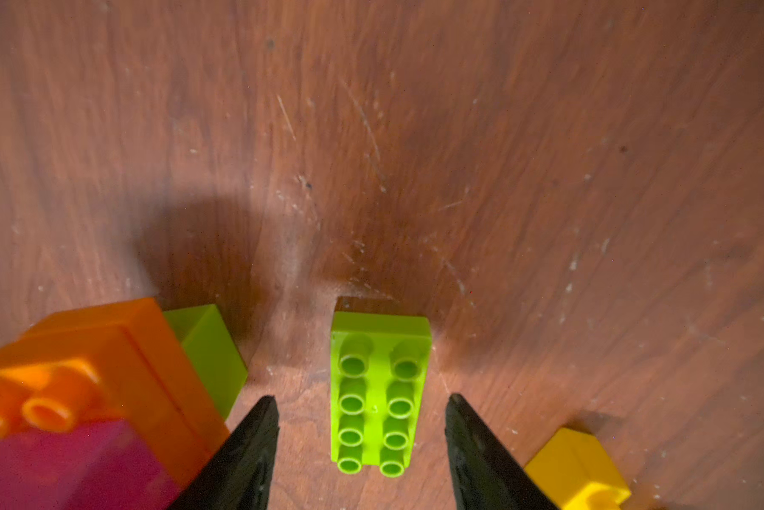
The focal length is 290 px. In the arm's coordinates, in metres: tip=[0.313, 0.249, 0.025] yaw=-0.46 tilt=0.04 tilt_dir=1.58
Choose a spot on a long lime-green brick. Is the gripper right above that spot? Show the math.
Long lime-green brick: pixel (377, 393)
Where the gripper would land: (366, 410)
Error right in the image ≈ 0.004 m
Error up in the image ≈ 0.005 m
Image right, in the arm's axes = (cos(yaw), sin(yaw)) = (cos(-0.46), sin(-0.46)) = (0.896, -0.444)
Image up, in the arm's axes = (-sin(yaw), cos(yaw)) = (0.444, 0.896)
Move = error right × image right + error up × image up = 0.004 × (0.896, -0.444) + 0.005 × (0.444, 0.896) = (0.006, 0.003) m
Target = tip + move = (0.313, 0.249) + (0.006, 0.003) = (0.319, 0.252) m
Length of the move = √(0.006² + 0.003²) = 0.007 m
Lined up (within 0.02 m)? 0.007 < 0.02, so yes
